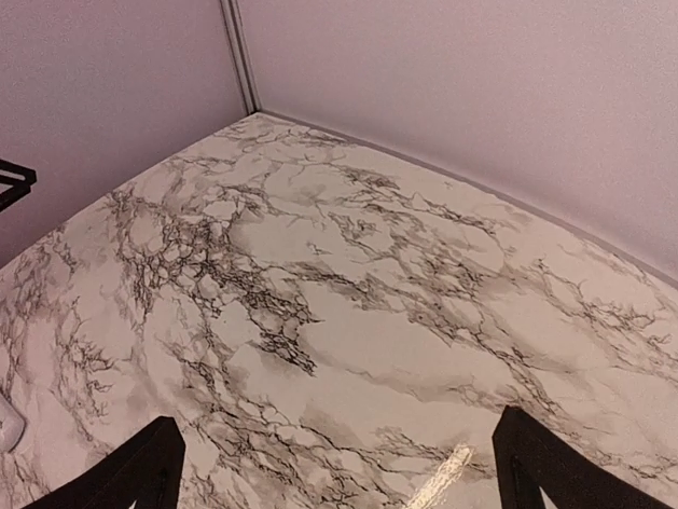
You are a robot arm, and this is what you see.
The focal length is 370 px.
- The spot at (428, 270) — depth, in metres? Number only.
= 0.374
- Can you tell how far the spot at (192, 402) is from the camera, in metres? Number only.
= 0.291
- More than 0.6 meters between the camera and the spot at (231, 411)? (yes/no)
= no
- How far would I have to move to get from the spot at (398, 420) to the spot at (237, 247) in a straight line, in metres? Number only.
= 0.273
